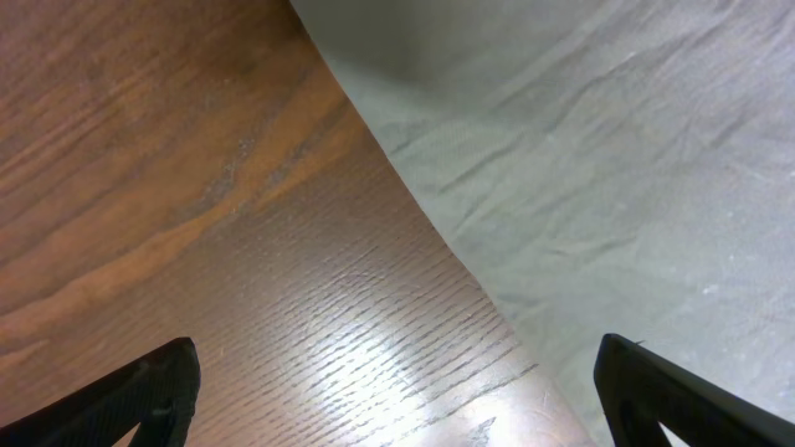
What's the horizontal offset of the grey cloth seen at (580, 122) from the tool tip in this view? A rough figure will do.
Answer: Right: 9 centimeters
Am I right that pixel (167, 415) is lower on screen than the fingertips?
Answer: Yes
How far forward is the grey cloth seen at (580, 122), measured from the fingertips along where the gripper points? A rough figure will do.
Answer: 12 centimeters
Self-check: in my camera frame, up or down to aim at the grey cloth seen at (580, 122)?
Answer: Up
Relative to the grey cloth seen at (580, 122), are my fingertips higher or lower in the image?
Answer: Lower
